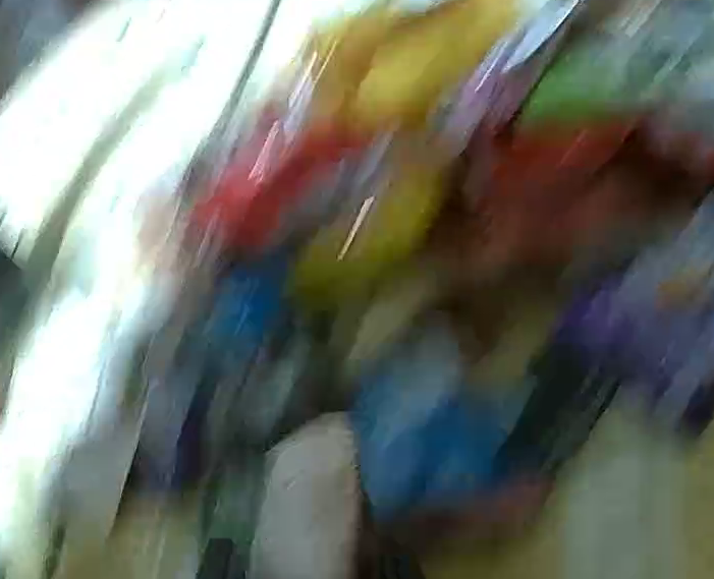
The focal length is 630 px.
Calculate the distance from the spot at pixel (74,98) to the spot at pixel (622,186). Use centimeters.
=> It comes to 74.4 centimeters.
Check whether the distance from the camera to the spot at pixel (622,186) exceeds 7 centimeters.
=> yes
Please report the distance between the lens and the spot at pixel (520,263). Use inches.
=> Looks like 6.6 inches.
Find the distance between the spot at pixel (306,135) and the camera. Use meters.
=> About 0.237 meters.
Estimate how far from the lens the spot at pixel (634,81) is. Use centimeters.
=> 16.8 centimeters from the camera.
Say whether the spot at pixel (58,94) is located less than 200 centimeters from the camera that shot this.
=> yes
